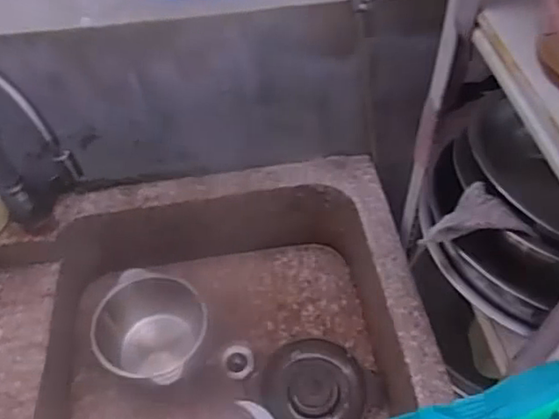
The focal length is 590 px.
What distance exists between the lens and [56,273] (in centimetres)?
99.0

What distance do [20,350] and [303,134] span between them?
1.794ft

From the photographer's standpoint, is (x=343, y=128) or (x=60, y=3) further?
(x=343, y=128)

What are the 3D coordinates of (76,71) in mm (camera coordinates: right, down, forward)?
(-287, -196, 821)

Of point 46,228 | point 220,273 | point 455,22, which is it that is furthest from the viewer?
point 220,273

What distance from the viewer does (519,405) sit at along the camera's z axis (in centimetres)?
30.8

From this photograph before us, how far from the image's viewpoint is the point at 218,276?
3.610ft

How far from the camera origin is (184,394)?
0.981 meters

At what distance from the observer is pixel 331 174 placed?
1009 millimetres

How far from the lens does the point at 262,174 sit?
1.014 m

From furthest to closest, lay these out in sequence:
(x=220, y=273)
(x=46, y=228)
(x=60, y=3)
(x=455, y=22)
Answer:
(x=220, y=273) > (x=46, y=228) > (x=60, y=3) > (x=455, y=22)

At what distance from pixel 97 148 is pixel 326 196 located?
0.387 metres

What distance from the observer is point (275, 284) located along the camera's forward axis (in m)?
1.101

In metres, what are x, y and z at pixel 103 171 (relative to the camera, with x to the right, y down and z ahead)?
(-0.298, -0.065, 0.988)

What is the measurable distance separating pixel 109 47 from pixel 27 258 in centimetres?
40.9

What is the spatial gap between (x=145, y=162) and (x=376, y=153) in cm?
40.2

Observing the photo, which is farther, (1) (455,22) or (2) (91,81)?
(2) (91,81)

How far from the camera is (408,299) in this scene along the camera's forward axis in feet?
2.797

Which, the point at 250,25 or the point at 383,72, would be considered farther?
the point at 383,72

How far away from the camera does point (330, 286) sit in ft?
3.567

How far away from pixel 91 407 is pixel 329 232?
485mm

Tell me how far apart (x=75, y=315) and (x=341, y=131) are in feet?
1.849

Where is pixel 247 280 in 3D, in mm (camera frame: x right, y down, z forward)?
(-61, 133, 1104)
